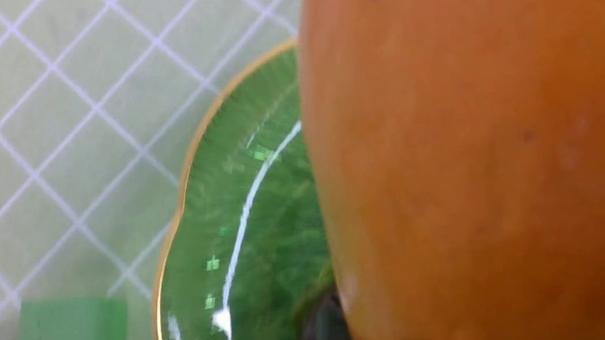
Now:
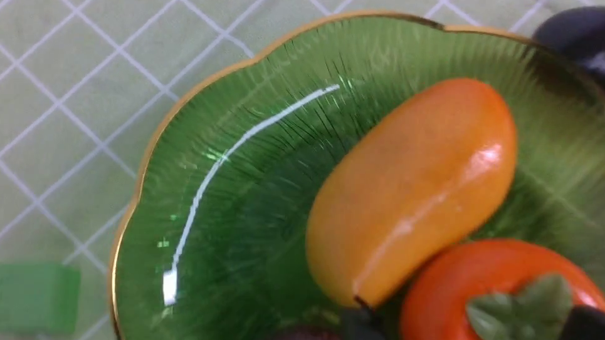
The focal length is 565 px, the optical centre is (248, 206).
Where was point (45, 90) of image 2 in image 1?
[82, 94]
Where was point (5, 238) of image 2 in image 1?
[48, 261]
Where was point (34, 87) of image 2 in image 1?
[70, 93]
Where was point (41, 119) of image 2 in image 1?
[78, 128]
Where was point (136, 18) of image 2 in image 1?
[173, 5]
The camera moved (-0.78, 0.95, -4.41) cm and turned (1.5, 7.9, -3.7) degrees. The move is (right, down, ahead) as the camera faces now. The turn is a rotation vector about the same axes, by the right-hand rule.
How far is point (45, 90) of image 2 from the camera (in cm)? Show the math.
Same point in image 1: (82, 94)
Lens distortion: small
Without the rotation = (82, 94) rotated by (-1.5, -7.9, 3.7) degrees = (2, 90)
Disparity in x = 2 − 45 = -43 px
Pixels from centre = 2 − 248 = -246 px
Depth = (focal length × move right − pixels from centre × move ahead) ÷ disparity = (565 × (-0.78) − (-246) × (-4.41)) ÷ (-43) = (-440.7 − 1084.86) ÷ (-43) = -1525.56 ÷ (-43) = 35.5 cm
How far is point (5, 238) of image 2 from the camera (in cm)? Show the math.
Same point in image 1: (48, 261)
Lens distortion: small
Without the rotation = (48, 261) rotated by (-1.5, -7.9, 3.7) degrees = (-49, 263)
Disparity in x = -49 − 5 = -54 px
Pixels from centre = -49 − 248 = -297 px
Depth = (focal length × move right − pixels from centre × move ahead) ÷ disparity = (565 × (-0.78) − (-297) × (-4.41)) ÷ (-54) = (-440.7 − 1309.77) ÷ (-54) = -1750.47 ÷ (-54) = 32.4 cm
